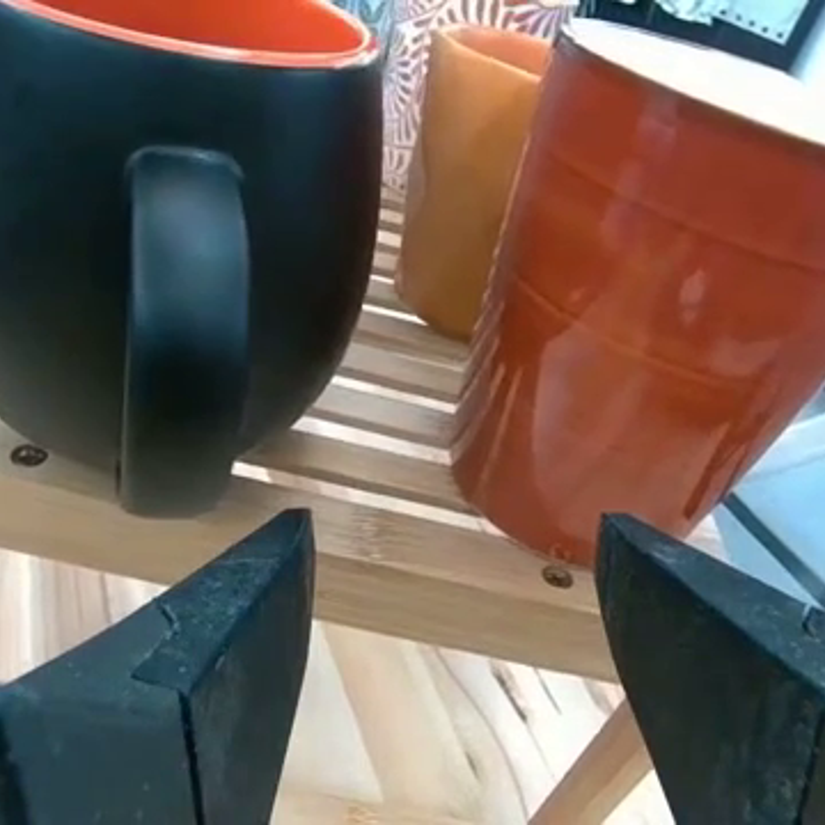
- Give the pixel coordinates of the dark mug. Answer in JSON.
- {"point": [143, 230]}
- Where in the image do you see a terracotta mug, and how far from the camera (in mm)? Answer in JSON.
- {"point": [702, 299], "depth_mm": 153}
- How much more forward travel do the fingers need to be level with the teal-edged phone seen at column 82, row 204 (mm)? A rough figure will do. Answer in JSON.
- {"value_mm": null}
